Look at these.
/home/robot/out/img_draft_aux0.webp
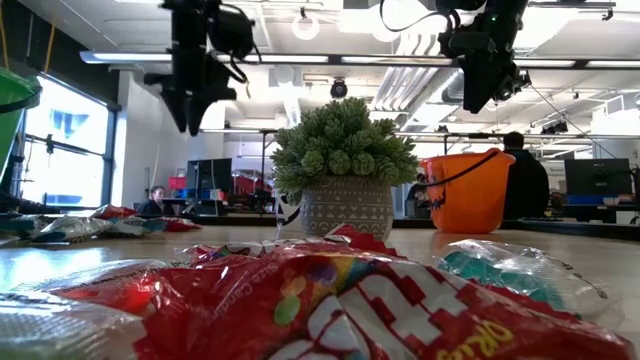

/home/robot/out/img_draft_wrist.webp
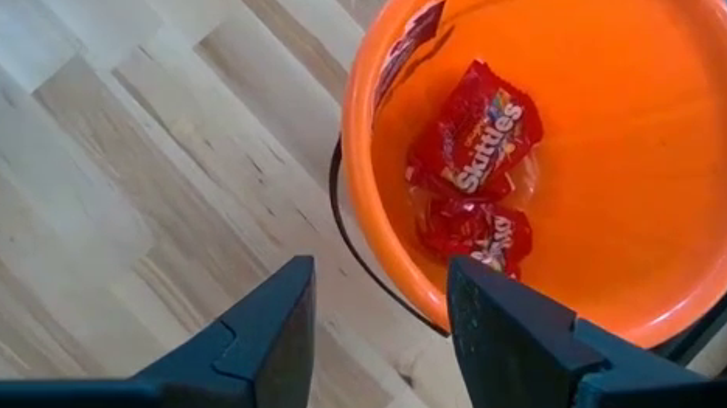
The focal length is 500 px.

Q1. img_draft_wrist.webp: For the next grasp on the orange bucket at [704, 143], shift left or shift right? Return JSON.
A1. {"estimate": "right"}

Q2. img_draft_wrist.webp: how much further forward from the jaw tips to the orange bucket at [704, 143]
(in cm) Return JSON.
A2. {"estimate_cm": 11.1}

